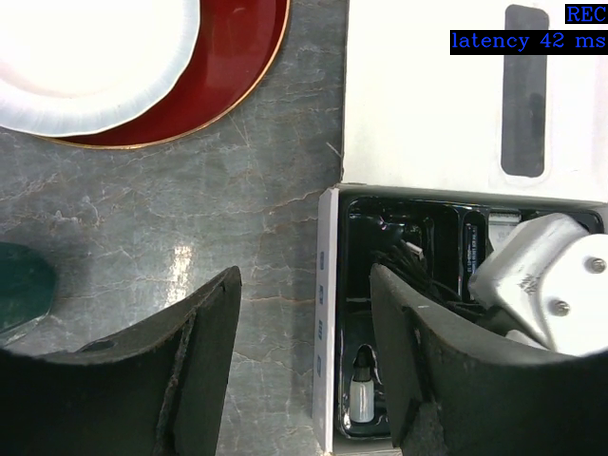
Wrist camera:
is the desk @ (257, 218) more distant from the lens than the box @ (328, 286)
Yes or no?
Yes

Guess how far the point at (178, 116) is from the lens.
325 mm

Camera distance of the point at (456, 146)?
313 mm

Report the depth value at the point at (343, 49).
367 mm

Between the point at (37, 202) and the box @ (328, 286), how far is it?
252 mm

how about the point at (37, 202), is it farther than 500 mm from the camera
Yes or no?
No

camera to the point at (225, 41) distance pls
342 mm

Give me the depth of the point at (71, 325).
307 mm

